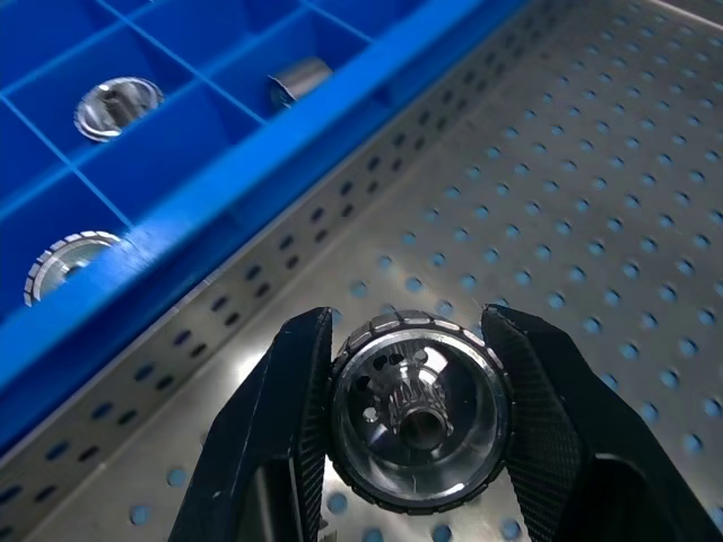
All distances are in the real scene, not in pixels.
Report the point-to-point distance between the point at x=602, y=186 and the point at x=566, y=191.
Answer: The distance separating the point at x=602, y=186 and the point at x=566, y=191 is roughly 2.0 cm.
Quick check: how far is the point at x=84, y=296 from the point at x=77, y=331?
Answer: The distance from the point at x=84, y=296 to the point at x=77, y=331 is 1.1 cm.
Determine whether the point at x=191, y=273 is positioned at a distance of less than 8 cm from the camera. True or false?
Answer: False.
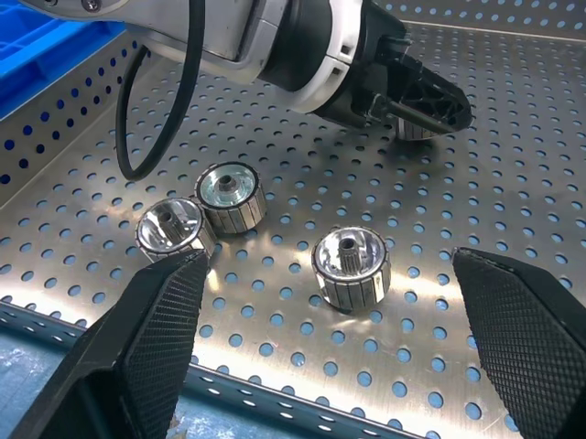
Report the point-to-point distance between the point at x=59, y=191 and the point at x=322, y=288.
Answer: The distance separating the point at x=59, y=191 and the point at x=322, y=288 is roughly 19.5 cm.
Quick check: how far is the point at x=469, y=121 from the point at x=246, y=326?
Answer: The distance from the point at x=469, y=121 to the point at x=246, y=326 is 19.5 cm.
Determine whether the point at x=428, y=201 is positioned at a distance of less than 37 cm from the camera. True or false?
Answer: True.
